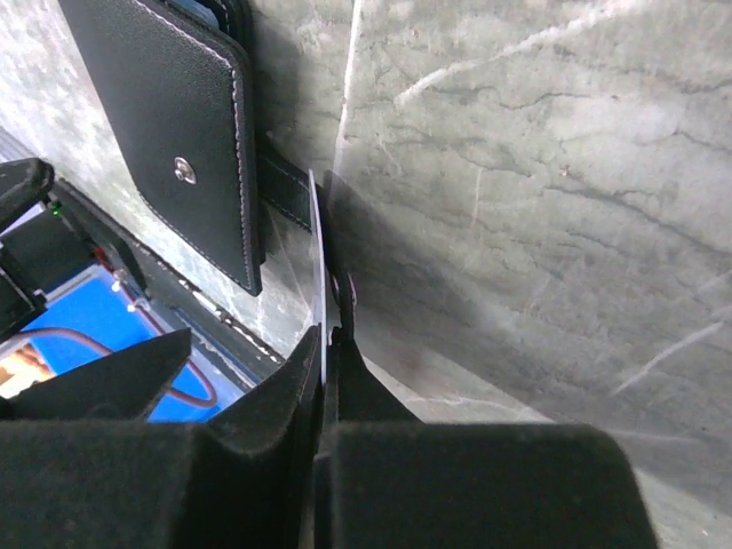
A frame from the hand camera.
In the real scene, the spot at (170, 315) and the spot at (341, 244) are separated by 31.6 centimeters, point to point.
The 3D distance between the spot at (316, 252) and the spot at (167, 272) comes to 23.3 centimeters.
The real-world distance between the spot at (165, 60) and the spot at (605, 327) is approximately 11.4 centimeters.
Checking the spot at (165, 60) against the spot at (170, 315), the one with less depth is the spot at (165, 60).
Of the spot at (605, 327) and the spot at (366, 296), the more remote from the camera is the spot at (366, 296).
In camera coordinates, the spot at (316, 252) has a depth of 14.2 centimeters.
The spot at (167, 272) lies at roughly 34.0 centimeters from the camera.
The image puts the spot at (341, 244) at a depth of 14.1 centimeters.
